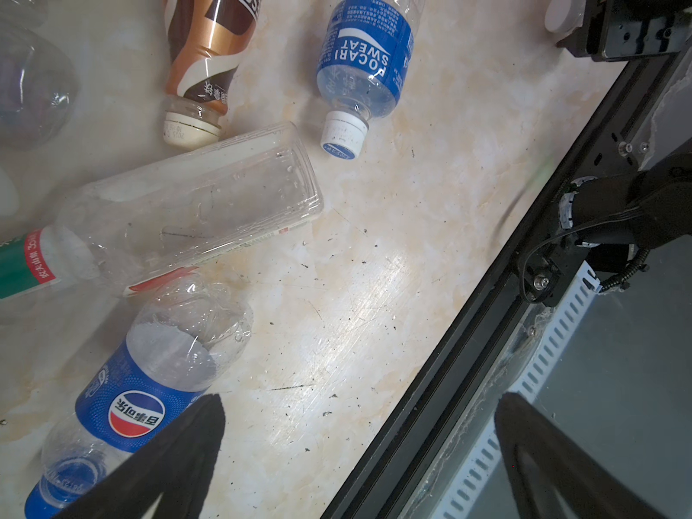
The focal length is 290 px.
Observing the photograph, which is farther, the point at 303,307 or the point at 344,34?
the point at 303,307

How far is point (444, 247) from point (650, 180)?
0.530ft

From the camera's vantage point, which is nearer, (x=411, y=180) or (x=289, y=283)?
(x=289, y=283)

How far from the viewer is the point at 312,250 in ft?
0.794

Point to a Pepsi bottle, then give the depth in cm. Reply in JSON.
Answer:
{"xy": [144, 395], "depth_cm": 16.6}

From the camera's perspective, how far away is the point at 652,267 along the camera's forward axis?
0.346 metres

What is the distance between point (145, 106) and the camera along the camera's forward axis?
8.08 inches

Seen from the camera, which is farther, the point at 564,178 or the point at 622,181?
the point at 564,178

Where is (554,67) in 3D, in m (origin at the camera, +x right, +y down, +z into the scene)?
(0.224, -0.193, 0.294)

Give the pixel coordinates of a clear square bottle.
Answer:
(193, 202)

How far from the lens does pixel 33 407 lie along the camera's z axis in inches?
7.99

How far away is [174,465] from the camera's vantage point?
0.252 feet

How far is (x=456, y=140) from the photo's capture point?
269mm

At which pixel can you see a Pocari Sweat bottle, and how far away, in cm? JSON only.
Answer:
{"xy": [364, 59], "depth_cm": 18.1}

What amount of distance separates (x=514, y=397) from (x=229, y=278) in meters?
0.198

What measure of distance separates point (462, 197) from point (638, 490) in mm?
419

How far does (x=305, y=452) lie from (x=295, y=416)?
3.1 centimetres

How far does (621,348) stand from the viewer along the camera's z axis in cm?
33.9

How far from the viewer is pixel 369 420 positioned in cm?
26.4

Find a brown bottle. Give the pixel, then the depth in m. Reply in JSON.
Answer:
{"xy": [206, 59], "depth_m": 0.179}

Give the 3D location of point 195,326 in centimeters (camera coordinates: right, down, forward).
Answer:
(-8.5, 3.5, 17.0)
